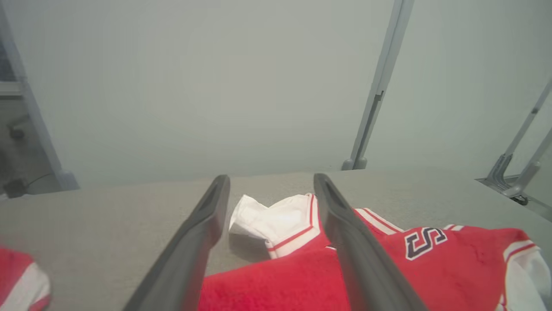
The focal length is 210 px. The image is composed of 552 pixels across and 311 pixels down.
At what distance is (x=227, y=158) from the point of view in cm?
58.5

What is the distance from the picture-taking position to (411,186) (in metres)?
0.46

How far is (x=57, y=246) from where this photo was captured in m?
0.24

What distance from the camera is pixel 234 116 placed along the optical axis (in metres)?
0.53

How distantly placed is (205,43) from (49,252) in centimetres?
42.9

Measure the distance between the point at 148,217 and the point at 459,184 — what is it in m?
0.68

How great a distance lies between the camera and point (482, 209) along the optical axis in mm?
422

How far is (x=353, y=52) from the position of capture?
1.728 feet

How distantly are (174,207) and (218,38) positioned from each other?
35.3 centimetres

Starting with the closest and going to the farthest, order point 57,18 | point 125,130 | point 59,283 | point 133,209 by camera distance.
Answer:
point 59,283 < point 133,209 < point 57,18 < point 125,130

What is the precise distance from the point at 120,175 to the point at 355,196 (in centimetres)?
56.2

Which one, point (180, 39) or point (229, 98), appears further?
point (229, 98)

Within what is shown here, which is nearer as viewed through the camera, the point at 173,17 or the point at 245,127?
the point at 173,17

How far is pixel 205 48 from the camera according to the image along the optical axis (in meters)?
0.44

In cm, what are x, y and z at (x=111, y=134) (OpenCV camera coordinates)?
(-38.4, -6.9, 47.6)

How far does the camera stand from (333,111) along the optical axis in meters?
0.60

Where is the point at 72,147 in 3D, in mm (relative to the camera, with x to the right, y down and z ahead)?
(-473, -38, 465)

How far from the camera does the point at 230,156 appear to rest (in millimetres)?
584

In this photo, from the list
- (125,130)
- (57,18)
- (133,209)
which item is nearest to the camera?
(133,209)

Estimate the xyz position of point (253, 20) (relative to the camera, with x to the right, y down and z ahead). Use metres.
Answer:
(-0.049, -0.303, 0.437)

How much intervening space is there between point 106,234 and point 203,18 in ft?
1.36

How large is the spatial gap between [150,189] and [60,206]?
0.412ft

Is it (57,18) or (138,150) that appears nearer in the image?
(57,18)
